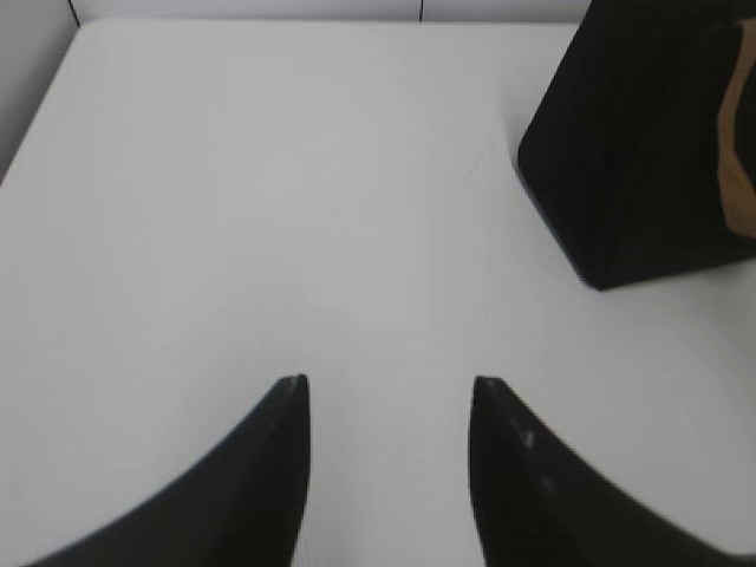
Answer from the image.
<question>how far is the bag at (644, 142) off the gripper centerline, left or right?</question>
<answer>Right: 16.6 centimeters.</answer>
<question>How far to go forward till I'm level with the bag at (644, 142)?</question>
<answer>About 28.0 centimeters.</answer>
